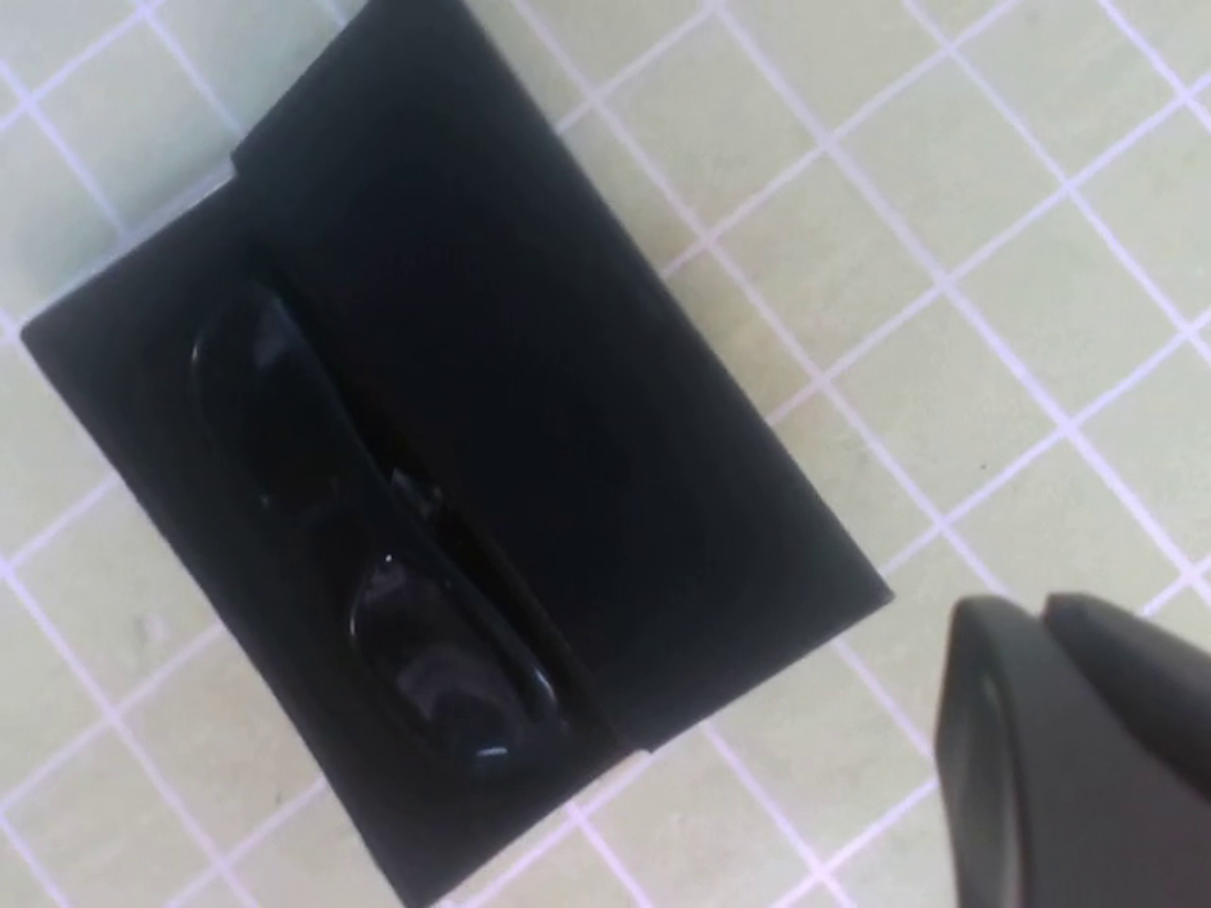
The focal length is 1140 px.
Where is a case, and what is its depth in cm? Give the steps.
Location: (570, 419)
Opposite edges: (240, 146), (648, 750)
Size in pixels = √((648 - 240)² + (750 - 146)²) = 729 px
Physical size ≈ 16.0 cm
Depth = focal length × physical size / size in pixels = 1140 × 16.0 / 729 = 25.0 cm
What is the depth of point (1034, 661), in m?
0.10
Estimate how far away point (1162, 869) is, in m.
0.06
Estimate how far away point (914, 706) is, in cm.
29.9
